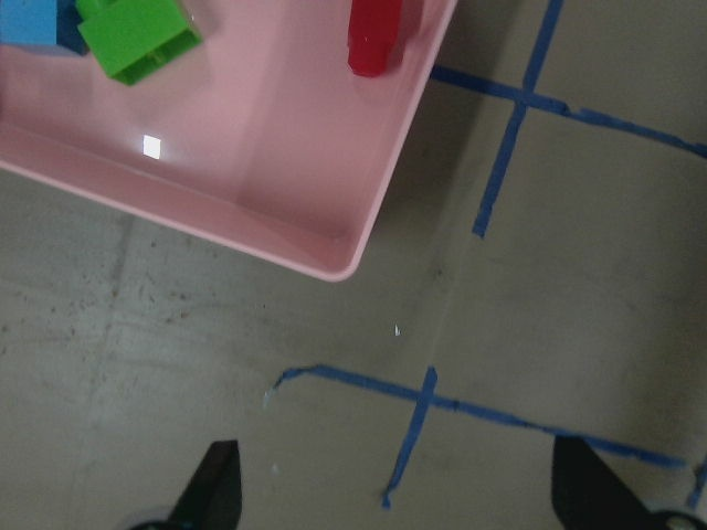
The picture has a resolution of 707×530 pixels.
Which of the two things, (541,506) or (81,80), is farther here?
(541,506)

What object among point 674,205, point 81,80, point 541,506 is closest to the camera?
point 81,80

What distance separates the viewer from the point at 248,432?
1.424ft

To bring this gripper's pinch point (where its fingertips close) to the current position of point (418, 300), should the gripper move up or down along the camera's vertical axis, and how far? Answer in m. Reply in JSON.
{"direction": "up", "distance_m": 0.028}

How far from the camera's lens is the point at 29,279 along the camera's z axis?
1.347ft

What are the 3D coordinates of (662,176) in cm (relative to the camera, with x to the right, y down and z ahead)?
(23.7, -6.7, 40.0)

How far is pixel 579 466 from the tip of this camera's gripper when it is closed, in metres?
0.06

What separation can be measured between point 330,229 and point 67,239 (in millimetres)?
210

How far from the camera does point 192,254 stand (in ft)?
1.33

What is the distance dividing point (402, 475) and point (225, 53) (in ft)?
1.21

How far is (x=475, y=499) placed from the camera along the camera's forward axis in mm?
447

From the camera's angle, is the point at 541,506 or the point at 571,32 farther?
the point at 541,506

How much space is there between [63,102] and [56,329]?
18.2 centimetres

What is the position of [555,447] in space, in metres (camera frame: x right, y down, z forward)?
(0.054, 0.052, 0.142)

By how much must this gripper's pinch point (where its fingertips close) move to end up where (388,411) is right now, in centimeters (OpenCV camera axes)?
(1.3, 6.6, 27.1)

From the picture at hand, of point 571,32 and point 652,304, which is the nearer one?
point 571,32

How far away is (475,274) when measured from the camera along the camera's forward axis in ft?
1.35

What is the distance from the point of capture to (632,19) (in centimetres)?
38.0

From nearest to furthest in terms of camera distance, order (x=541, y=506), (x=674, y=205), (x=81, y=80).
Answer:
(x=81, y=80) < (x=674, y=205) < (x=541, y=506)

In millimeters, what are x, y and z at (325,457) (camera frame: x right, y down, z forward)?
(-30, 168, 438)

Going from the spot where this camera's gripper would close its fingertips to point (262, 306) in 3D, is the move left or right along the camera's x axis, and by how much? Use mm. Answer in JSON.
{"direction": "left", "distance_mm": 90}

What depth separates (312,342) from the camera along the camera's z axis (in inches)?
16.52

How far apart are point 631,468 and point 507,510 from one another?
11.4 centimetres

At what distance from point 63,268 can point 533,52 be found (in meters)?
0.40

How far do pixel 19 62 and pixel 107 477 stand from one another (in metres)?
0.34

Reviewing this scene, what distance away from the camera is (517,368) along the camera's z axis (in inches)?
16.76

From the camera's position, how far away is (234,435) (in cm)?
43.5
